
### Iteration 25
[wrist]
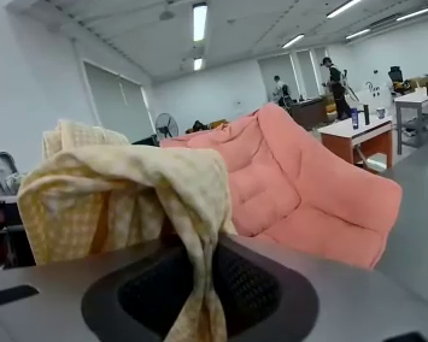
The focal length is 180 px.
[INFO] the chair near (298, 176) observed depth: 0.8 m.

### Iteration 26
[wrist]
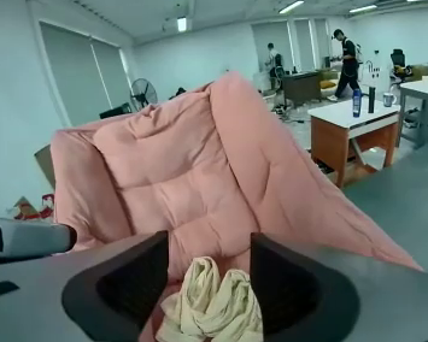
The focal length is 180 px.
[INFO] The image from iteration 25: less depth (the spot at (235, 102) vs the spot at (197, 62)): The spot at (197, 62).
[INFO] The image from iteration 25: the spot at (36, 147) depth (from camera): 1.1 m.
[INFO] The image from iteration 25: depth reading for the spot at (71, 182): 0.1 m.
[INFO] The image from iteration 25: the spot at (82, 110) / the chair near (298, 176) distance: 2.4 m.
